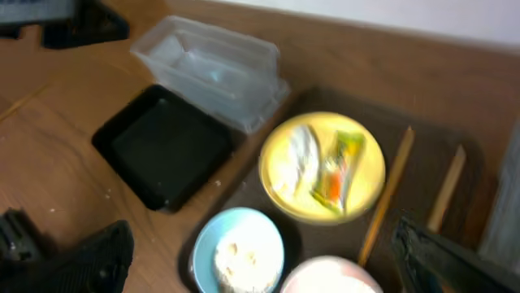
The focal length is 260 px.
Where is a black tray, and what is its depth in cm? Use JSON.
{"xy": [163, 143], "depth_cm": 53.0}
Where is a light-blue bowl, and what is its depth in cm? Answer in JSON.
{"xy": [239, 218], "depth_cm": 37.6}
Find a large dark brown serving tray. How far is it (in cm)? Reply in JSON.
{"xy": [311, 241], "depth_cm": 36.5}
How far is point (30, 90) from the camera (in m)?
0.776
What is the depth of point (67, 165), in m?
0.566
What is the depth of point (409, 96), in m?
0.458
